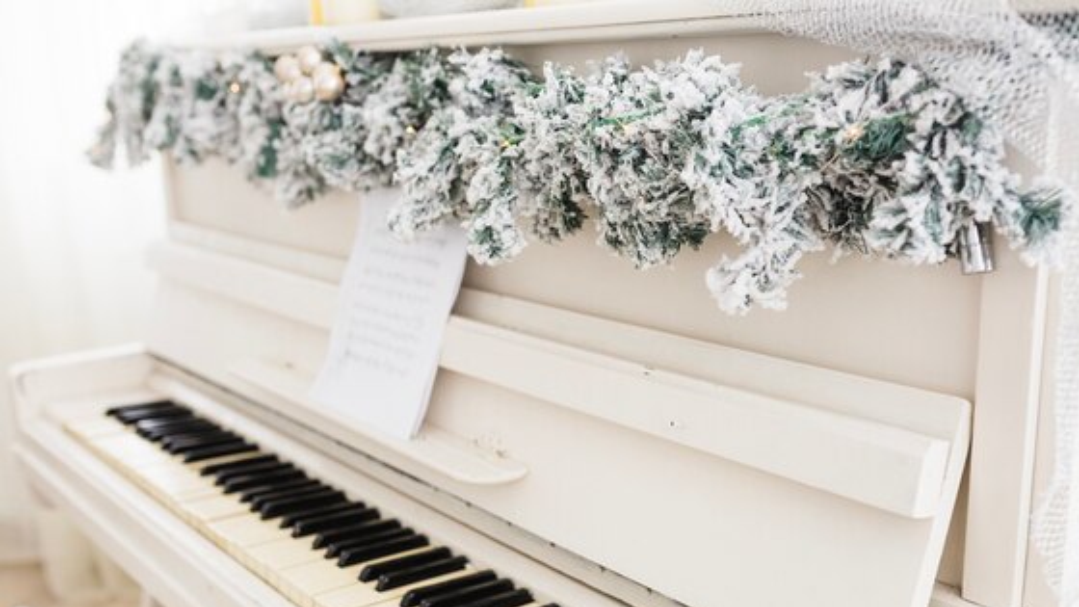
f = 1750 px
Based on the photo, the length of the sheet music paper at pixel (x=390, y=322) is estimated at 0.24 metres.
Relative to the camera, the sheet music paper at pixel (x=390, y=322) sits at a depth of 1.83 metres.
